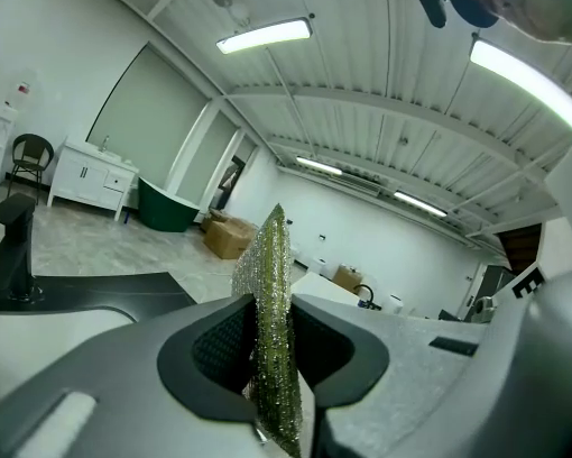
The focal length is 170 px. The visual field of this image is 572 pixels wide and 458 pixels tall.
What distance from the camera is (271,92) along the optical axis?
217.5cm

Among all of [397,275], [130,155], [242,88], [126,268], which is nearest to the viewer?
[126,268]

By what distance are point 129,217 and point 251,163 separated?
10.925 feet

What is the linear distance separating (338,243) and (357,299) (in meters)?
2.845

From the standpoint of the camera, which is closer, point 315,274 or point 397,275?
point 315,274

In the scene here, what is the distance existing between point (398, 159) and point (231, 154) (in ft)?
11.779

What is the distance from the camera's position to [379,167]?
314.0cm

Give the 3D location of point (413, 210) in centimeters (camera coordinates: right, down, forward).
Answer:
(340.1, -42.7, 397.3)

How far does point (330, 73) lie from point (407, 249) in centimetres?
446.7

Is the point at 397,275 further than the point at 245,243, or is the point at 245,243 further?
the point at 397,275

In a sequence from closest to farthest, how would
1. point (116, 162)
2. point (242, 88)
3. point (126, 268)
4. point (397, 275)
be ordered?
point (126, 268) < point (116, 162) < point (242, 88) < point (397, 275)

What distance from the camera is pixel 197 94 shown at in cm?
233.2

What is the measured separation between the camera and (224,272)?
2.365 meters

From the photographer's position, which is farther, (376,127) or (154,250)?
(376,127)

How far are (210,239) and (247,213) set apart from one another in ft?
7.997

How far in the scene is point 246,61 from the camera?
5.791 ft

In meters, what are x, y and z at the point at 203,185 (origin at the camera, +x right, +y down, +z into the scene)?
(-1.875, -0.972, 3.485)

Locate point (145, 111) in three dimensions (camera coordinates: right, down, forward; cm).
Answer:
(-219.5, -182.0, 174.7)

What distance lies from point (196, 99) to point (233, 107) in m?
0.903

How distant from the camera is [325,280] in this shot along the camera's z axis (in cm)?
230.5

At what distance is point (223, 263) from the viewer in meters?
2.645

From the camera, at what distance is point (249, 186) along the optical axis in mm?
4779

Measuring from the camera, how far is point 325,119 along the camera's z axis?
257.1cm
